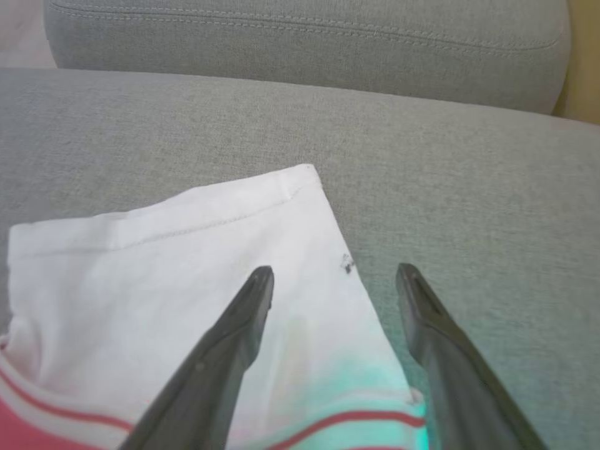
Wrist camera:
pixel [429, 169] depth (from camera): 16.7 centimeters.
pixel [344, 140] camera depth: 18.0 centimeters.
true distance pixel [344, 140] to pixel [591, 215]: 14.1 centimeters.
